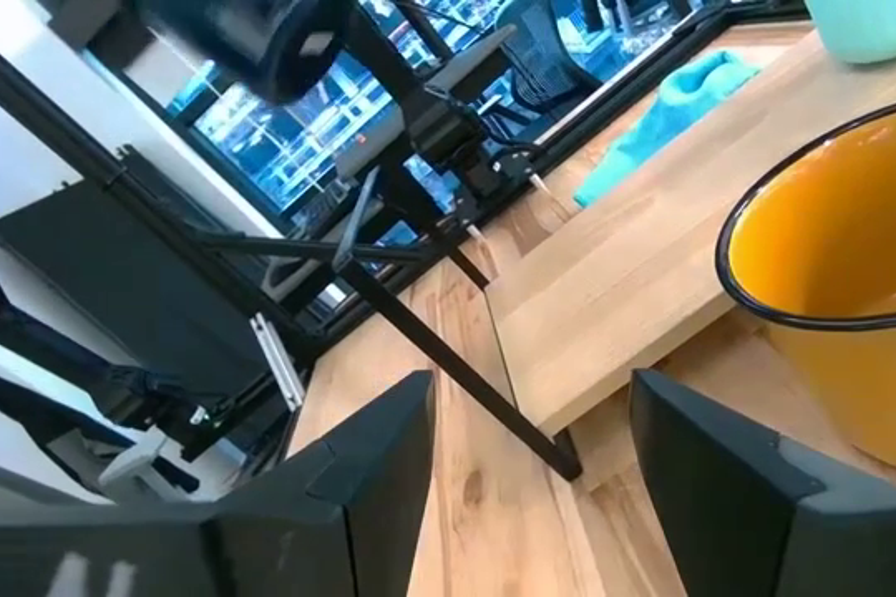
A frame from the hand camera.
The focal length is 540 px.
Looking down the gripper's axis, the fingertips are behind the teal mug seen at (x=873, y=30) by 23.8 cm.
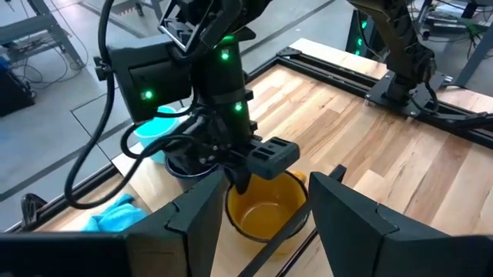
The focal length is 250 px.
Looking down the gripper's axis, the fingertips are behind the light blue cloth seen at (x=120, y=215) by 27.2 cm.
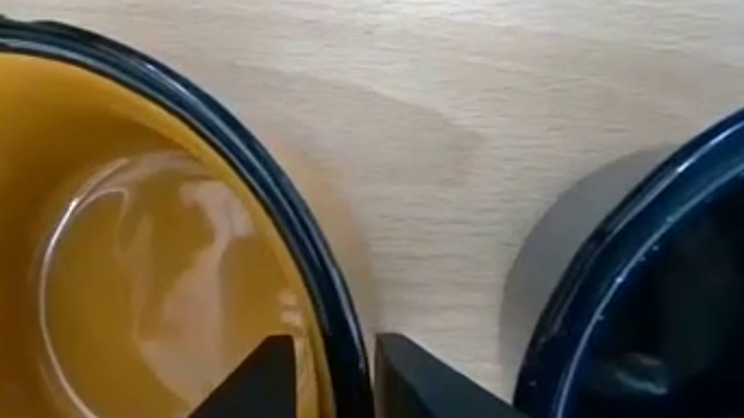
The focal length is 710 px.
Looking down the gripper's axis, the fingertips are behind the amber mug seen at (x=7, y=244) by 5.3 cm.
